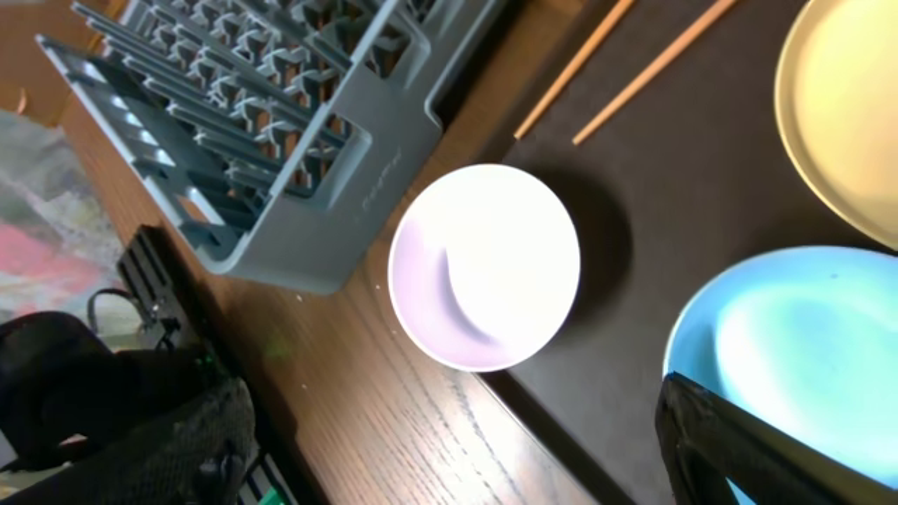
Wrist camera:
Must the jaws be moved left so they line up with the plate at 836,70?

No

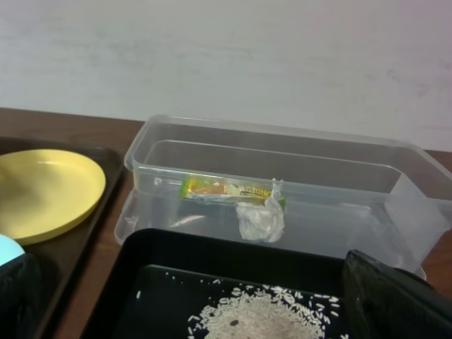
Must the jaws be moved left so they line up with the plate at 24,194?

Yes

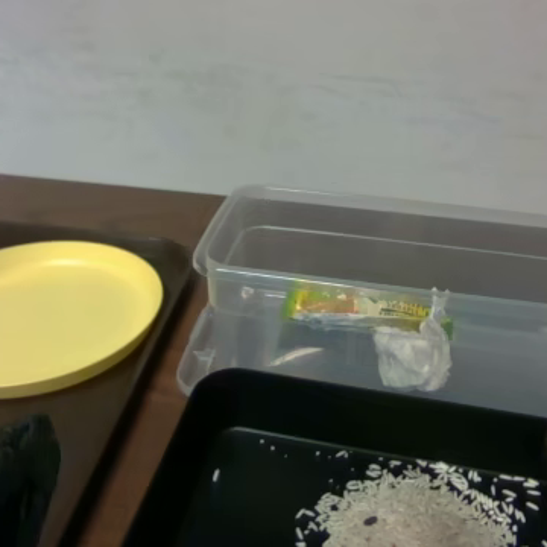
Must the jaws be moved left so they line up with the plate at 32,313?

Yes

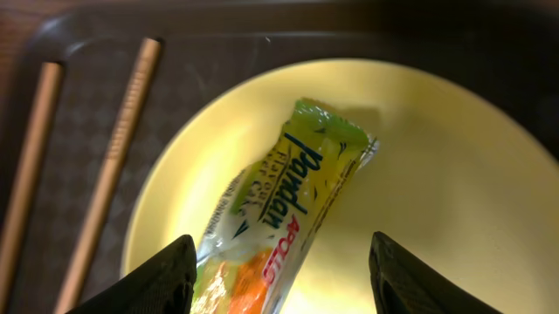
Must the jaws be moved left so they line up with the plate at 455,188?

No

